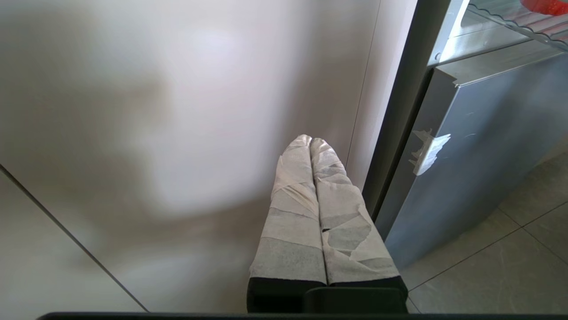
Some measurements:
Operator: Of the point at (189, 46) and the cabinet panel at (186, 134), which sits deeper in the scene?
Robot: The cabinet panel at (186, 134).
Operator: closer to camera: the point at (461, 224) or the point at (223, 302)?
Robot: The point at (223, 302).
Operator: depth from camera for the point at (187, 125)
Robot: 13.6 inches.
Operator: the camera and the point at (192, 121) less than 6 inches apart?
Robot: No.
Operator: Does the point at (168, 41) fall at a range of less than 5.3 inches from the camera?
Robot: No.
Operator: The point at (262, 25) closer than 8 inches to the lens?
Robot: No.
